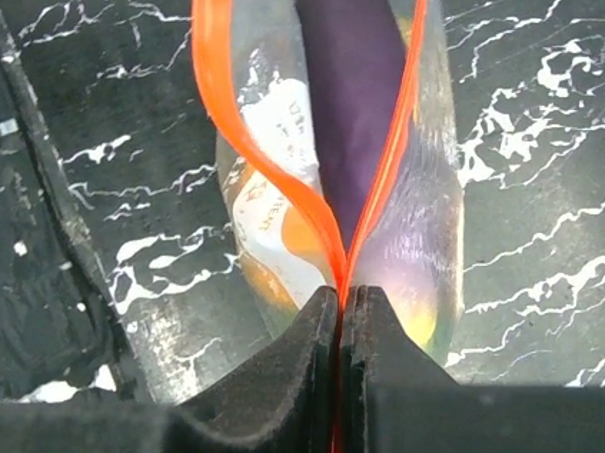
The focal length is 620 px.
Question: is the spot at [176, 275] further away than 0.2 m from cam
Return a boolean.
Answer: True

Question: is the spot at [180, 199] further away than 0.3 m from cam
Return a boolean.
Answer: True

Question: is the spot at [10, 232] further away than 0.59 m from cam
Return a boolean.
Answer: False

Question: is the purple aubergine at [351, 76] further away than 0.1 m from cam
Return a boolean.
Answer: True

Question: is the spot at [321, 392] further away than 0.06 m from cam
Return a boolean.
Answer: True

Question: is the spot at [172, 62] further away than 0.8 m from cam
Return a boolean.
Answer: False

